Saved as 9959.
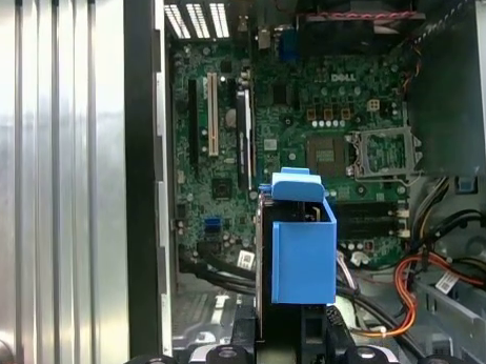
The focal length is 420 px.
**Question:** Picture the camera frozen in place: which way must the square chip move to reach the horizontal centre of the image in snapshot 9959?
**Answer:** Left

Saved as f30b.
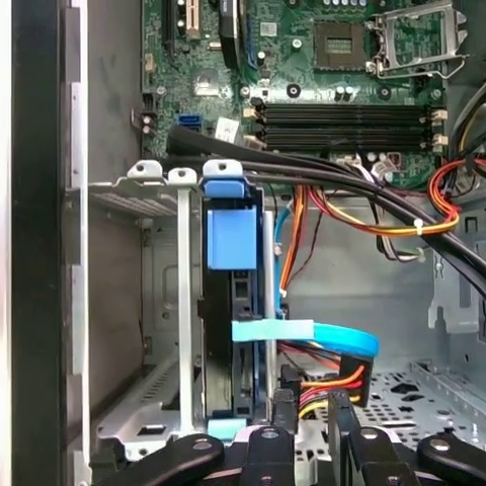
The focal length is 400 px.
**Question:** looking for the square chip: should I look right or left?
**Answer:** Right

